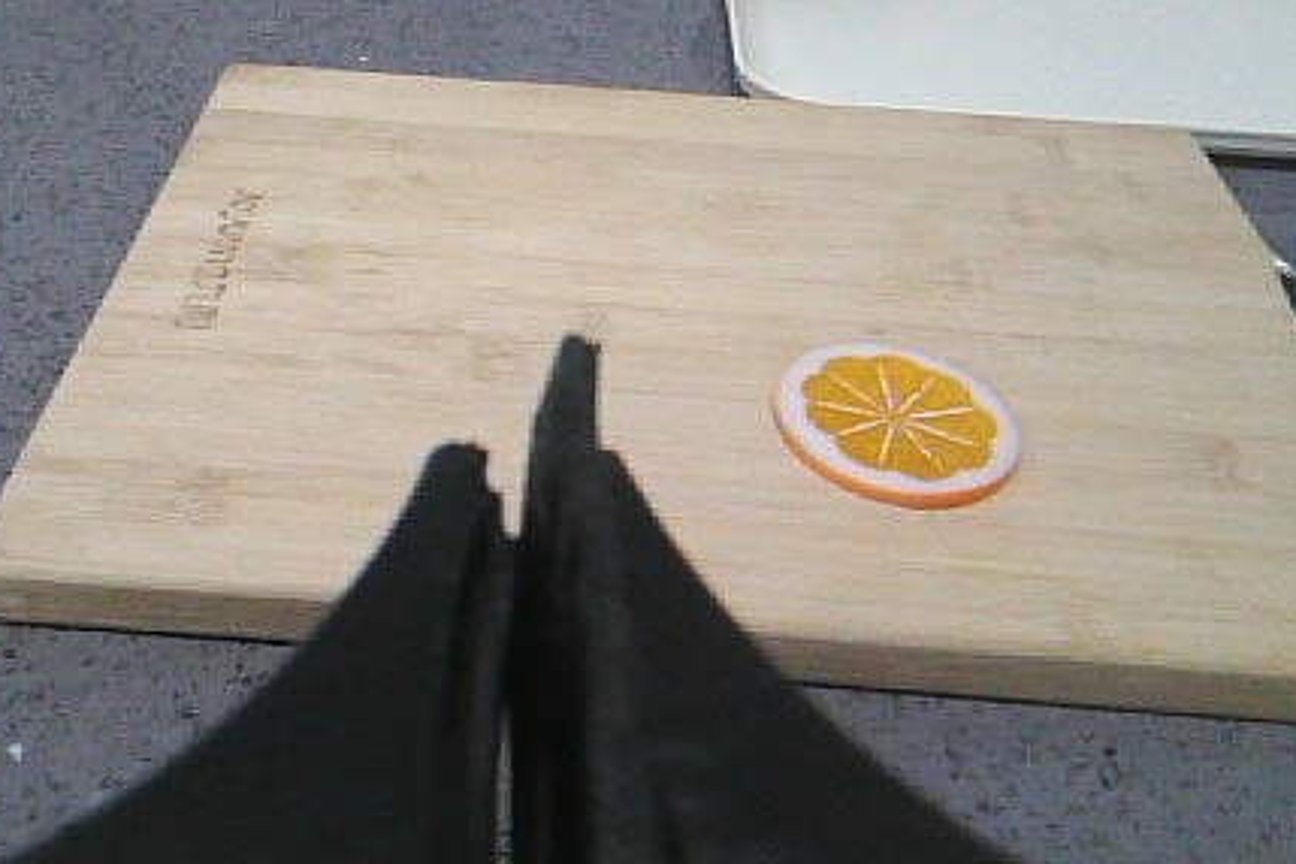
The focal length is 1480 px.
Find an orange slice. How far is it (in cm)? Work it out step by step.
Location: (889, 421)
Opposite edges: (776, 385), (1017, 465)
Size in the image = sqrt((1017 - 776)^2 + (465 - 385)^2) = 254 px
True size: about 5.9 cm
Distance = focal length * true size / size in the image = 1480 * 5.9 / 254 = 34.4 cm
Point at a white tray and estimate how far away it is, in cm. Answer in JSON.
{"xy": [1258, 19], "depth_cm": 62.1}
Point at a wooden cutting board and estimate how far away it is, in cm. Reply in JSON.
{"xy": [367, 255], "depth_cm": 41.4}
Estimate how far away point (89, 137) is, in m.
0.497
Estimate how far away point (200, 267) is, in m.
0.405
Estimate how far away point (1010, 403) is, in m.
0.372
